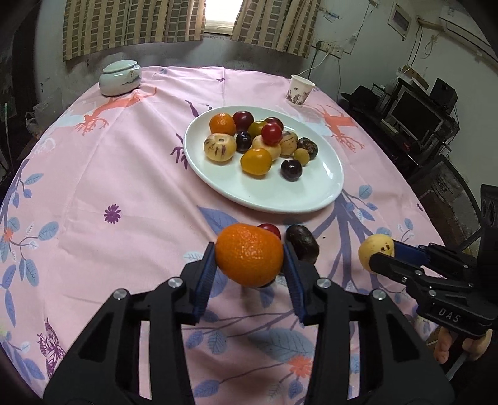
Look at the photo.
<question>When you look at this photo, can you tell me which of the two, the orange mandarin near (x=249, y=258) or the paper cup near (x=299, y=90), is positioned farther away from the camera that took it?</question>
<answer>the paper cup</answer>
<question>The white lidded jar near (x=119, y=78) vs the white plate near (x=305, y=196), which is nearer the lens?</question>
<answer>the white plate</answer>
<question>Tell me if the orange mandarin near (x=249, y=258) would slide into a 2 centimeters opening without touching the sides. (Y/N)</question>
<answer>N</answer>
